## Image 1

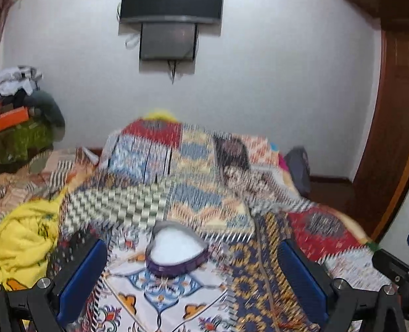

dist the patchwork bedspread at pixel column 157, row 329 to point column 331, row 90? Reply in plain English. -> Estimated: 2.03 m.
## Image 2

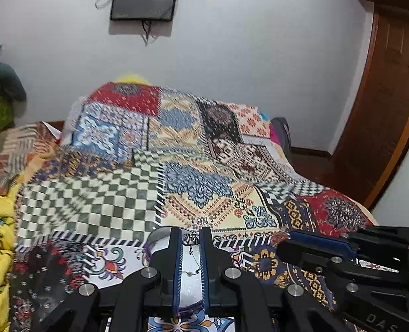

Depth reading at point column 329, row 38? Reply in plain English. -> 1.30 m, roughly.
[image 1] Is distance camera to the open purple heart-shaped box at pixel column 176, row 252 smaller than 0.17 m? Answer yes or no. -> no
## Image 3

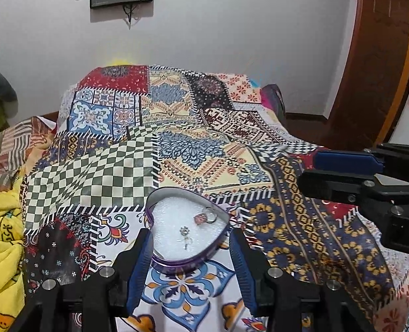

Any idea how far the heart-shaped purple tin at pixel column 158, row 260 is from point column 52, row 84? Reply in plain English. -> Somewhere around 1.54 m.
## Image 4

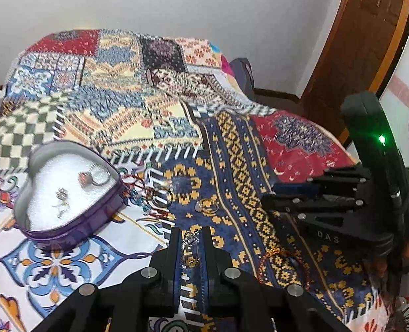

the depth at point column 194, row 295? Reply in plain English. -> Around 0.13 m.
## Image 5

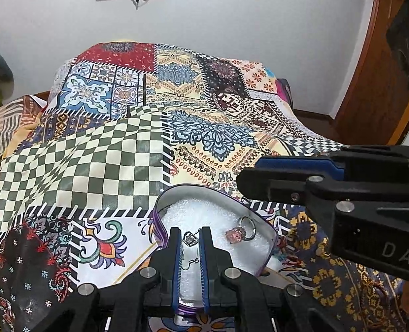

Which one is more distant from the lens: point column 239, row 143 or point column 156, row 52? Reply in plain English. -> Point column 156, row 52 sits farther back.
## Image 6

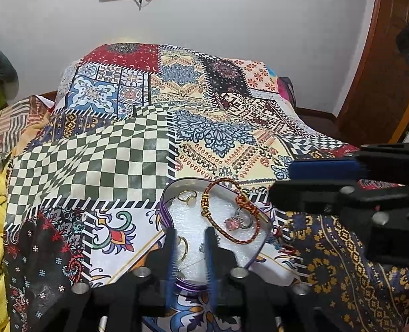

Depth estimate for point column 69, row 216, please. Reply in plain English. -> 0.16 m from the camera.
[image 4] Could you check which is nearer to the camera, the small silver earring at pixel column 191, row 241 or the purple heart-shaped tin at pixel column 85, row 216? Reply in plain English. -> I'd say the purple heart-shaped tin.
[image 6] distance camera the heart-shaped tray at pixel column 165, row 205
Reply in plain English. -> Around 0.17 m.
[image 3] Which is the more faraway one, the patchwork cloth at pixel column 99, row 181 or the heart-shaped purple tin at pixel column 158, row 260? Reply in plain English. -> Probably the patchwork cloth.
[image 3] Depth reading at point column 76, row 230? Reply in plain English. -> About 0.21 m from the camera.
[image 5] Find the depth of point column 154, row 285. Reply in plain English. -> About 0.07 m from the camera.
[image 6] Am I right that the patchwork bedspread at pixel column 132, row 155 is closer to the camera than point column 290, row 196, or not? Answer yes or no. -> no
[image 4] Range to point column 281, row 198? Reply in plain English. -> Somewhere near 0.19 m.
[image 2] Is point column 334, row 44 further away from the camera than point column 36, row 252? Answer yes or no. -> yes
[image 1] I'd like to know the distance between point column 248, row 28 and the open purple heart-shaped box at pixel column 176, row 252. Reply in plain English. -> They're about 1.60 m apart.
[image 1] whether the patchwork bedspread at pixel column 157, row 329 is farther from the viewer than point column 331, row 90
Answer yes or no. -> no
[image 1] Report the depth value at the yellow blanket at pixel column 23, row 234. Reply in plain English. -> 0.32 m.
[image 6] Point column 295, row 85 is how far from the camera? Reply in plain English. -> Estimated at 1.63 m.
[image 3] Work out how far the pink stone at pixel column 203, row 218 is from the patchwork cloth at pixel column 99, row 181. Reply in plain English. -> Roughly 0.15 m.
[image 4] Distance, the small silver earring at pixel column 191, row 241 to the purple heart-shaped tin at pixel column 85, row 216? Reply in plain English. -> 0.09 m
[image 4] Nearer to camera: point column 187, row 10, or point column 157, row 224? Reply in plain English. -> Point column 157, row 224 is nearer.
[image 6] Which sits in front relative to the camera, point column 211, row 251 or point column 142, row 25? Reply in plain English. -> Point column 211, row 251 is closer.
